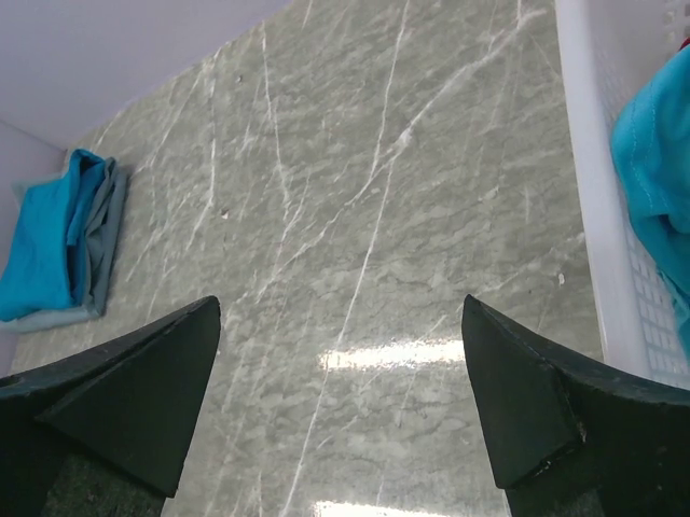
### Is the basket at <595, 162> at a shallower depth than the spot at pixel <38, 252>?
yes

### dist the spot at pixel <45, 447> to the basket at <595, 162>? A rough figure will do.
213 mm

### What's the distance from my viewpoint to the spot at pixel <605, 116>? A rough figure will do.
196 mm

### what is distance of the spot at pixel <320, 483> to the camera
A rough figure will do.
333 mm

### Need depth of the spot at pixel <101, 195> from the camera. A rough figure will do.
615 mm

### Work out how far the spot at pixel <605, 116> is from the spot at pixel <101, 195>. A rough figure will do.
642 mm

